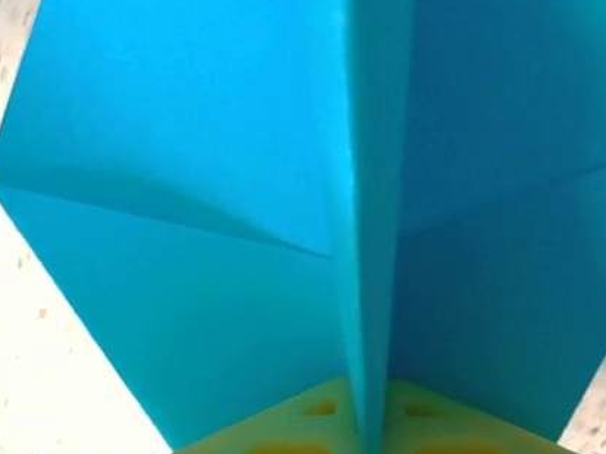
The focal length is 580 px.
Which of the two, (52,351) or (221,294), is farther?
(52,351)

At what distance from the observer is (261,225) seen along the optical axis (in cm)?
8.6

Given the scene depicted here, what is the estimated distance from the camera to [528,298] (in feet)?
0.28

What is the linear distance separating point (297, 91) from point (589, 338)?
60 mm

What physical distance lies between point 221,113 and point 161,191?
1.5 centimetres

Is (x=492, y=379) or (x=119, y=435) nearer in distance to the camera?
(x=492, y=379)

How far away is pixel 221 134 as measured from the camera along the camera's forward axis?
0.09m

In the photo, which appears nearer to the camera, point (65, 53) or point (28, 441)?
point (65, 53)

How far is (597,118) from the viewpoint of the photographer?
80mm

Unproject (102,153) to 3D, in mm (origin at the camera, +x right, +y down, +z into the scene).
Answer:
(-31, -12, 93)

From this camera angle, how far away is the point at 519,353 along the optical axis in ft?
0.29

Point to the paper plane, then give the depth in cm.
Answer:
[215,132], 8.7 cm

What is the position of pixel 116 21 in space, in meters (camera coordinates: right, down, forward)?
(-0.028, -0.032, 0.090)

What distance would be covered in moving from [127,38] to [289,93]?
0.03 m

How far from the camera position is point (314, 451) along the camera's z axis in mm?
71

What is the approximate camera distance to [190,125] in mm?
88

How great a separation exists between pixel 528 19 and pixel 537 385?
0.185 ft

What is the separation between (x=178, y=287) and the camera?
9.3 centimetres
